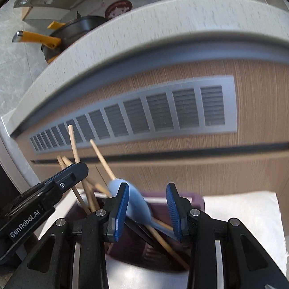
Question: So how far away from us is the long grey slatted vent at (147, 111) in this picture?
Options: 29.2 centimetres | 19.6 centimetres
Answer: 19.6 centimetres

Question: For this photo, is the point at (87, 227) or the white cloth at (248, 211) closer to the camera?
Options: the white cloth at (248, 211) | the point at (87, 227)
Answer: the point at (87, 227)

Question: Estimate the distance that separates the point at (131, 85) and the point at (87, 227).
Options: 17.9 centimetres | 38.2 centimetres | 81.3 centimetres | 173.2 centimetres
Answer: 17.9 centimetres

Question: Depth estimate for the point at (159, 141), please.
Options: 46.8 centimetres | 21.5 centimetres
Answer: 21.5 centimetres

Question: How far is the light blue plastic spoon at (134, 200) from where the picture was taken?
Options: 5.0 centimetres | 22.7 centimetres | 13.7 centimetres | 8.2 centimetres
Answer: 13.7 centimetres

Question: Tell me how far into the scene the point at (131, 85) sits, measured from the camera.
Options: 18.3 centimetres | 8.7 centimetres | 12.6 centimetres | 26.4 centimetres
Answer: 18.3 centimetres

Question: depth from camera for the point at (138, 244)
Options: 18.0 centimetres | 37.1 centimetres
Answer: 18.0 centimetres

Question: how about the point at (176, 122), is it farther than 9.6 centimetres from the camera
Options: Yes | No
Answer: Yes

